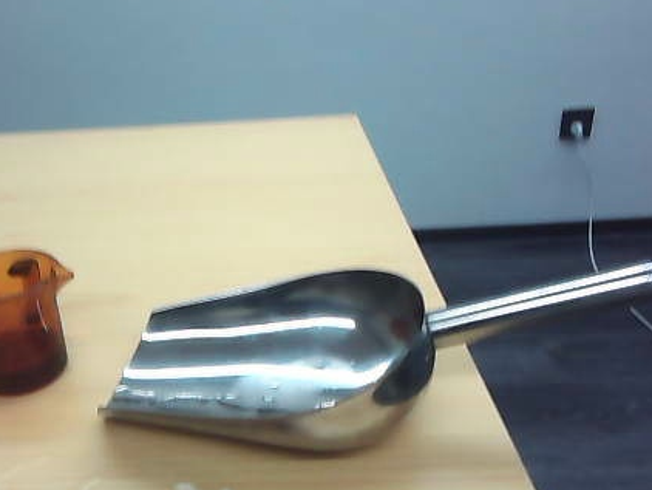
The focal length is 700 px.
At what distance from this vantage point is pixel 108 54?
64.19 inches

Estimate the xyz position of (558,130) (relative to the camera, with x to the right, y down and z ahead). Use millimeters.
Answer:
(641, -317, 2008)

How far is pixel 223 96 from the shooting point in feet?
5.70

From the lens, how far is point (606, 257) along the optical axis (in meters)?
2.19

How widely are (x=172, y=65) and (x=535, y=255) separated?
3.883 ft

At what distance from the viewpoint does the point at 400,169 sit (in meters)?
1.98

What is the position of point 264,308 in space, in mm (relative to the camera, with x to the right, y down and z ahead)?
(-35, 36, 400)

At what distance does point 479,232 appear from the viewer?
211.7 centimetres

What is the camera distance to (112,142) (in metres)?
0.75

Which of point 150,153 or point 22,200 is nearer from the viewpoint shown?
point 22,200

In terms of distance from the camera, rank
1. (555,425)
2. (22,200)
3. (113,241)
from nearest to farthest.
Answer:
(113,241) → (22,200) → (555,425)

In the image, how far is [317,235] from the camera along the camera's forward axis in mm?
545

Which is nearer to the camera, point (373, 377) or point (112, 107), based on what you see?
point (373, 377)

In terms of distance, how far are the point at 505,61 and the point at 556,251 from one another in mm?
607

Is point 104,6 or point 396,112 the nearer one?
point 104,6

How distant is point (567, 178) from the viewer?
2.09 m

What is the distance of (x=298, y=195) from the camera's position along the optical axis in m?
0.61

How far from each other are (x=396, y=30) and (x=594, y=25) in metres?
0.53

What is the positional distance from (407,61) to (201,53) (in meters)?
0.53

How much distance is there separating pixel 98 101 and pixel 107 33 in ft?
0.54

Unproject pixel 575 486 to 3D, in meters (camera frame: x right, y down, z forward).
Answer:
(0.479, 0.465, 1.404)

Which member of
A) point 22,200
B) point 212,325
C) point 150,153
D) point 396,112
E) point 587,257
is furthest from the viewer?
point 587,257

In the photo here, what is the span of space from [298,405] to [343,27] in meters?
1.52
